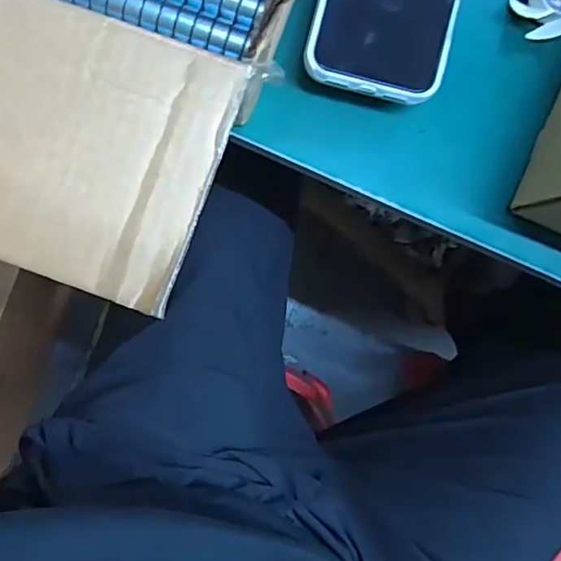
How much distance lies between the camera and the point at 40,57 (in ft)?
0.734

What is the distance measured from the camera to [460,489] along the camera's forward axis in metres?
0.535

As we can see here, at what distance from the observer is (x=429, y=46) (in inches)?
13.30

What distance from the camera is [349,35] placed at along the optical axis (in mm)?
327

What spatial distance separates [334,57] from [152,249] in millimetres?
176

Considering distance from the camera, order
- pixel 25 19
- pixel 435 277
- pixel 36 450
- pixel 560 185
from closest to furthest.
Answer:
pixel 25 19
pixel 560 185
pixel 36 450
pixel 435 277

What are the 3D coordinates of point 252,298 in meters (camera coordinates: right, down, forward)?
(-0.030, 0.016, 0.492)

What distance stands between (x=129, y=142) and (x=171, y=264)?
5.8 cm

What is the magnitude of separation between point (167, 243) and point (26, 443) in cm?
31.8

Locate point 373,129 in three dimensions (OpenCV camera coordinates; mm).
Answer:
(58, -101, 368)

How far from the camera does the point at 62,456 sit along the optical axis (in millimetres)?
448

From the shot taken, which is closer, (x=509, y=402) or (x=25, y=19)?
(x=25, y=19)

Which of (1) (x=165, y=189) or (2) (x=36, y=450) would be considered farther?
(2) (x=36, y=450)

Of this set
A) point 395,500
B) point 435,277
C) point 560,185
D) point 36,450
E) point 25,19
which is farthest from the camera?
point 435,277

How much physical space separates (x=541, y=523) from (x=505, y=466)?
6.2 cm

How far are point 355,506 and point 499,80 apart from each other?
371 millimetres

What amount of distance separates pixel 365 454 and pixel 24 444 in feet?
1.050

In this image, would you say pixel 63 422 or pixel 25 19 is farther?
pixel 63 422

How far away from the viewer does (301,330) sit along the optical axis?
42.71 inches

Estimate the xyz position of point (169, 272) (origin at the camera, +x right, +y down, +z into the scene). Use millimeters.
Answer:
(-51, -4, 235)

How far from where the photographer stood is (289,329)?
108.5cm

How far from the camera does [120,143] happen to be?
23.1cm

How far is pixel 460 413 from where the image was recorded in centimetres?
54.5
